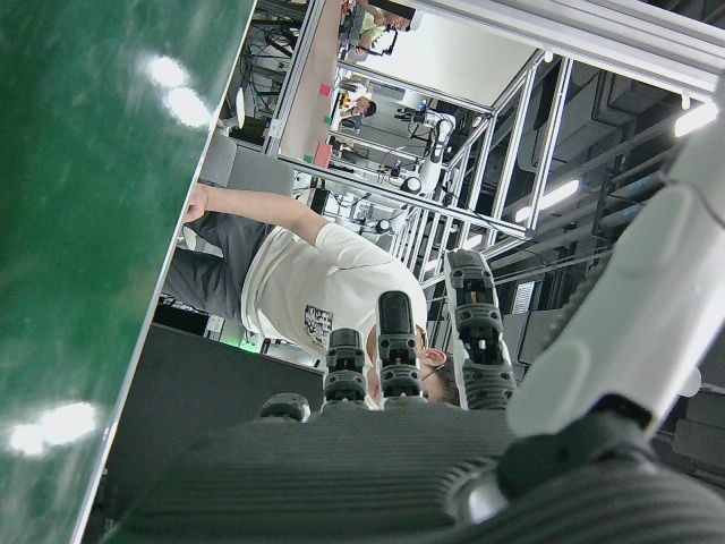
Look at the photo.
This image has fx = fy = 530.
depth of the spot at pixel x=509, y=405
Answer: 3.6 in
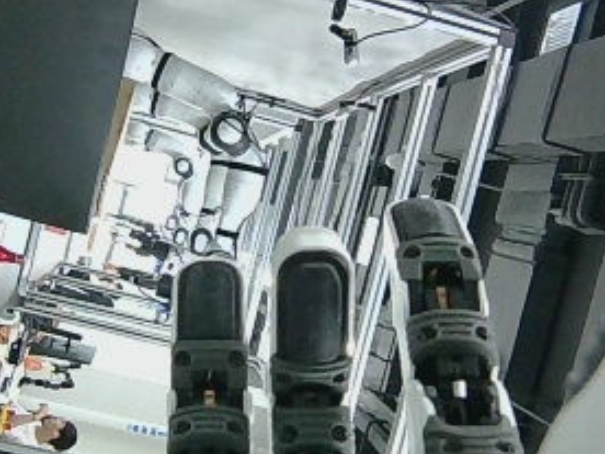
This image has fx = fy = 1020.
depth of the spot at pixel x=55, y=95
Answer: 29.5 in
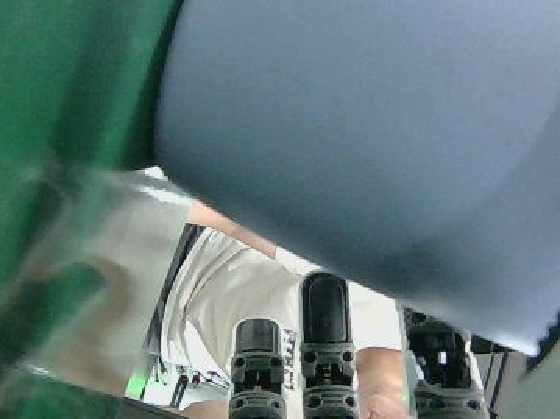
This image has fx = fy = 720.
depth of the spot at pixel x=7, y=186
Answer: 3.4 in
